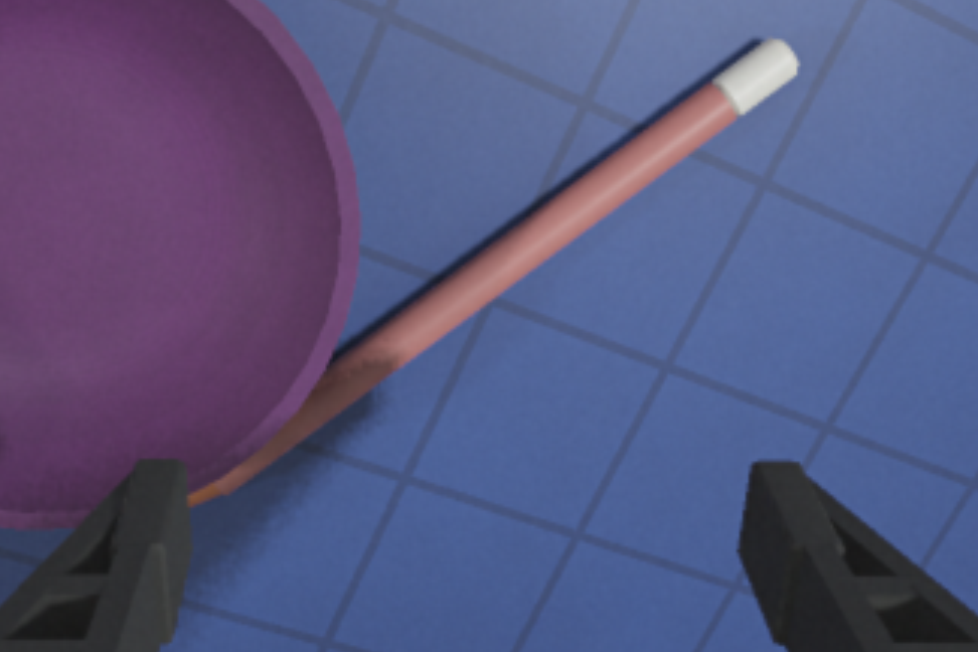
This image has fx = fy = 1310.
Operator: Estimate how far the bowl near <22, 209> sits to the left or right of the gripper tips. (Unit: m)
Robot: Left by 0.066 m
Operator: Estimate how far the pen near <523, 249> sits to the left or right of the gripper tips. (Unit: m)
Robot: Right by 0.013 m
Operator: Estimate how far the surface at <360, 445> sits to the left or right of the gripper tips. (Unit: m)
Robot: Left by 0.014 m
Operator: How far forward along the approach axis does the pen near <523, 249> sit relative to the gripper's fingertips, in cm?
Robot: 7.1 cm
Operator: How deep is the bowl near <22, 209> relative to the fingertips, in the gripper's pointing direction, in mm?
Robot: 61 mm
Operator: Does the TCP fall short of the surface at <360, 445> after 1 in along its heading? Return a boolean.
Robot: True
